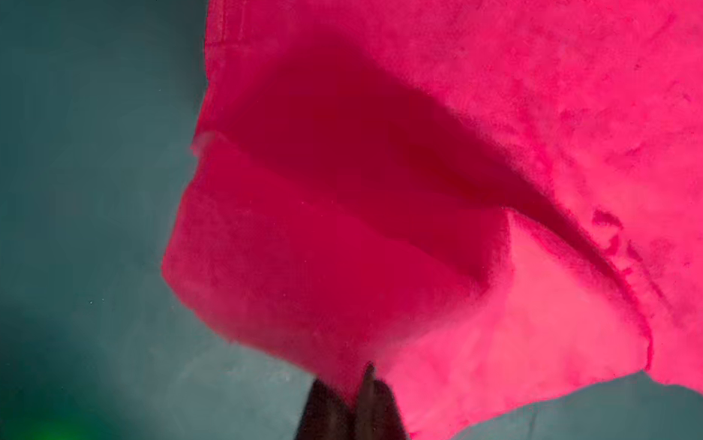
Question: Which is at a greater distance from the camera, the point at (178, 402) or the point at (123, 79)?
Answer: The point at (178, 402).

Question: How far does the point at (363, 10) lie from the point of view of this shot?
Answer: Around 172 mm.

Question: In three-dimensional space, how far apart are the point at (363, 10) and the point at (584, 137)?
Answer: Close to 98 mm.

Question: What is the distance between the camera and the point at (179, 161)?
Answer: The camera is 194 mm from the point at (179, 161).

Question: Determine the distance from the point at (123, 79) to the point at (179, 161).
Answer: I get 35 mm.

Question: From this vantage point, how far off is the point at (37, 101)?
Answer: 186 mm.

